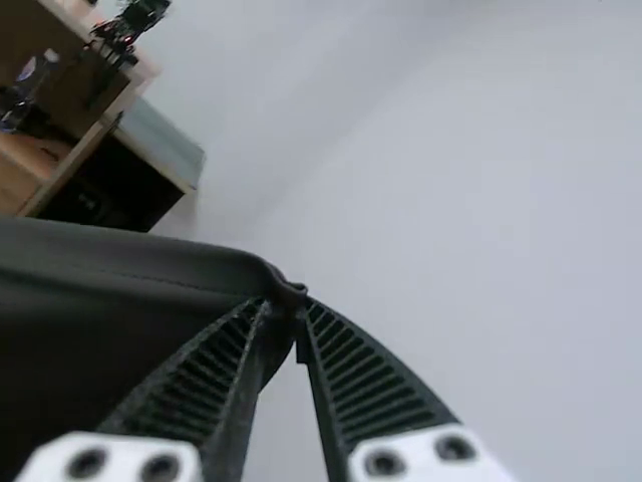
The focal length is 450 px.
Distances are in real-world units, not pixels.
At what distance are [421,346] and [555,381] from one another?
0.16m

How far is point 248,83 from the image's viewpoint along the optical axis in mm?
1159

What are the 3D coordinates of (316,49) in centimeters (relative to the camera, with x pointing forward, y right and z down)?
(112.3, 0.2, -45.7)

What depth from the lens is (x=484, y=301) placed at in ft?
1.82

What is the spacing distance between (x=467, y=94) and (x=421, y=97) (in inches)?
3.53

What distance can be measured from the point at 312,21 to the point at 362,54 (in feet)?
0.70

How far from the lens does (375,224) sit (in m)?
0.74

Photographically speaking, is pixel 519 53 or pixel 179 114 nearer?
pixel 519 53

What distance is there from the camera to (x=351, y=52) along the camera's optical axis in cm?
102.3

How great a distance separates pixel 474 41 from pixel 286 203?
17.65 inches

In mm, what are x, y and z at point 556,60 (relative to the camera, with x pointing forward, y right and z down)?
(667, 351, -255)

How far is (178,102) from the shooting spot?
1181 millimetres

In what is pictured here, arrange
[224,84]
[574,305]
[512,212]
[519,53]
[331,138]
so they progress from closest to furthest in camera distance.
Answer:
[574,305] < [512,212] < [519,53] < [331,138] < [224,84]

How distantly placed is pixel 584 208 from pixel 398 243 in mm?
246

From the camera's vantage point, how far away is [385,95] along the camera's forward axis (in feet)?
2.88

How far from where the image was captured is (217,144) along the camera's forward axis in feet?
3.97

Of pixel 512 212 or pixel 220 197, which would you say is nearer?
pixel 512 212

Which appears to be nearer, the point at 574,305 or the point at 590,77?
the point at 574,305

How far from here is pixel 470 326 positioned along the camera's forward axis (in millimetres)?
549

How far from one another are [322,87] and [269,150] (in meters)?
0.18

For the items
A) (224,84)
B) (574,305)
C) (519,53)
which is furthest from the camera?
(224,84)

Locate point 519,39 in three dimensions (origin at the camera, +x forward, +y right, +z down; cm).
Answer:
(73.3, 32.6, -31.4)

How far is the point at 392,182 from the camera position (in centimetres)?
75.7
